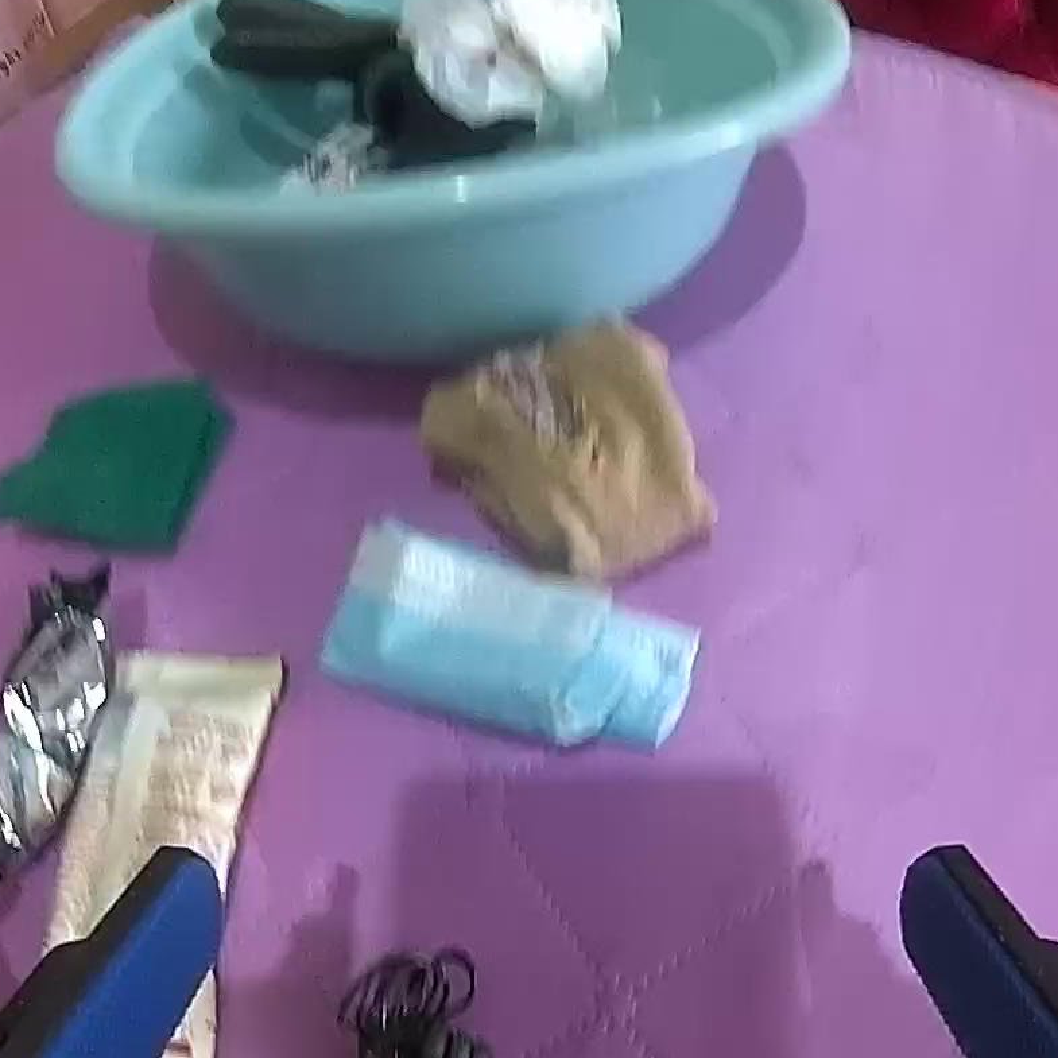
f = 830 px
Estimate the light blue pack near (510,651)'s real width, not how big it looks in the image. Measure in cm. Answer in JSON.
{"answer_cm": 3.7}

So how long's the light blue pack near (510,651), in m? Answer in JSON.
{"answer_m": 0.089}

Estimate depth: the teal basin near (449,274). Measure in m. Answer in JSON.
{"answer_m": 0.203}

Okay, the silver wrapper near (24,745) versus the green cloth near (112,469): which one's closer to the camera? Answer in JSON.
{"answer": "silver wrapper"}

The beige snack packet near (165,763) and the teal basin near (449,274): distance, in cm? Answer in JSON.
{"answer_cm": 14.5}

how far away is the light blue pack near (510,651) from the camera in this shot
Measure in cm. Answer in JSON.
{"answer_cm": 18.0}

